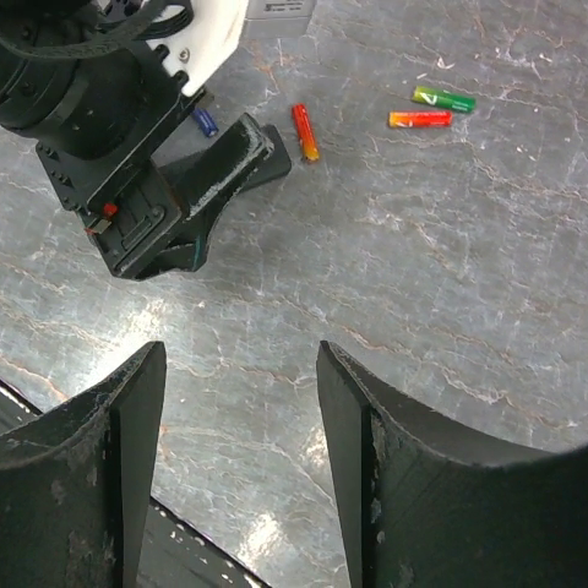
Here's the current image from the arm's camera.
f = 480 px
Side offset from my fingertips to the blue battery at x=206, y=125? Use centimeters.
2.4 centimeters left.

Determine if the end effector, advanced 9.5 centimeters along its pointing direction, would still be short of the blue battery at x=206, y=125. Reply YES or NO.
YES.

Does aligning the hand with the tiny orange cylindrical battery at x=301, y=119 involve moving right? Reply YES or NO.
YES.

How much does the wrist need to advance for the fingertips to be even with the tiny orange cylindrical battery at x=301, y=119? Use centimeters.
23.1 centimeters.

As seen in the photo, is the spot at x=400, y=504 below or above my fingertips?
Below.

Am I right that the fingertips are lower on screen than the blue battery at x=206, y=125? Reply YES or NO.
YES.

